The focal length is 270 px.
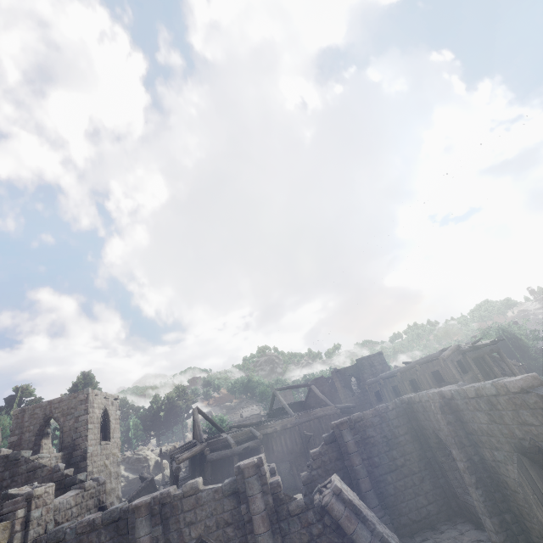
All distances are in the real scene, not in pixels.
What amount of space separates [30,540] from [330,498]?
491 inches

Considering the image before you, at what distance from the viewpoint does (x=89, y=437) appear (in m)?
22.6

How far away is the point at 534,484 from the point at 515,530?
373cm

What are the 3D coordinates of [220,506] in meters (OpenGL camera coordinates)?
(-2.18, -9.96, -11.52)

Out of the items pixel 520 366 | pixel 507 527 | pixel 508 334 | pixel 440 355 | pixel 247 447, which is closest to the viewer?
pixel 507 527

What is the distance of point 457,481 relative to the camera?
14.4m

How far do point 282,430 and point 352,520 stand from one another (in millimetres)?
16588

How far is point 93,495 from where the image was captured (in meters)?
15.5

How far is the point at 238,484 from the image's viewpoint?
458 inches

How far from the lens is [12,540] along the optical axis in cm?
1071

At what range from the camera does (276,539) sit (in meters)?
10.8

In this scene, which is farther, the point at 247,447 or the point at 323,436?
the point at 247,447

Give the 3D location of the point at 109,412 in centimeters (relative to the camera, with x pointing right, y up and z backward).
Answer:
(-1585, -1378, -2648)

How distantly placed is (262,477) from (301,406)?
25.9 meters

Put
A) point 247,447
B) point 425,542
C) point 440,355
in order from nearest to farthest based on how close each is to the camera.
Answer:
point 425,542
point 440,355
point 247,447

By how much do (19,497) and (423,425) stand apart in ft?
66.1

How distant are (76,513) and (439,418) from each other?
750 inches

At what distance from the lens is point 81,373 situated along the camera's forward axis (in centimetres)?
5106

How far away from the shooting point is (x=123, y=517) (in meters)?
11.5

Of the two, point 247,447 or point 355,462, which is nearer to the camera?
point 355,462

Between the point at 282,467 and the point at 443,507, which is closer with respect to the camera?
the point at 443,507

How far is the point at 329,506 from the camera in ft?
36.2

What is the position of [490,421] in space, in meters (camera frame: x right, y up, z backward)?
(8.46, -5.78, -10.48)
